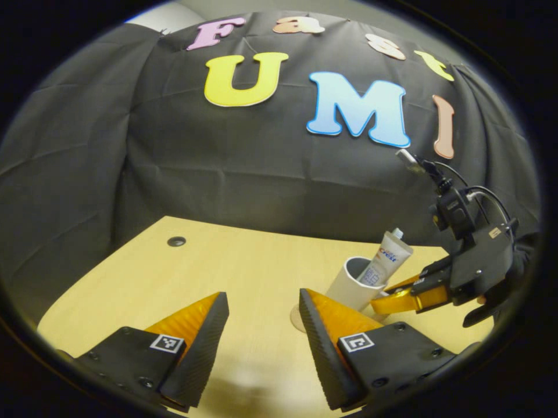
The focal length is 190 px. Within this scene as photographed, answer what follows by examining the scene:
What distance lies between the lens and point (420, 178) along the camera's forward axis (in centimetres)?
60.6

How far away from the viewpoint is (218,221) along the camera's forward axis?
2.467ft

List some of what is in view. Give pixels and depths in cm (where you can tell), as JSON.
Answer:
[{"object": "cup", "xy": [351, 287]}, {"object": "coaster", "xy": [294, 318], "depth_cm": 29.5}]

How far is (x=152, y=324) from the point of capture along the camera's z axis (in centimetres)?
20.9

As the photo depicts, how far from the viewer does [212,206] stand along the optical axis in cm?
73.6

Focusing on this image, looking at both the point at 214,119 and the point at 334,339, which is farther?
the point at 214,119

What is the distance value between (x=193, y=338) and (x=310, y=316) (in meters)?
0.074

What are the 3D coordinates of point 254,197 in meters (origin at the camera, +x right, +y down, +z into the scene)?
(-0.097, -0.053, 0.718)

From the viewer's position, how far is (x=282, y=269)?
459 mm

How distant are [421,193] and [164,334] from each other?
2.972 feet

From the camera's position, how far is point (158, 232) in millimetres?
513

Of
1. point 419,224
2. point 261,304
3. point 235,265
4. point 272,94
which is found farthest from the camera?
point 419,224

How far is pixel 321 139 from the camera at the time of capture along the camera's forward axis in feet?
2.079

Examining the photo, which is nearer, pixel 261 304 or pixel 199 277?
pixel 261 304

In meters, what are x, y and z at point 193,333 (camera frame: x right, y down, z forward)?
(-0.047, 0.080, 0.073)

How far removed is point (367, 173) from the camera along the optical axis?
0.643 meters

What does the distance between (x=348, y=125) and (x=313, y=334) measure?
2.401 feet

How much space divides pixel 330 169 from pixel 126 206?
1054 millimetres
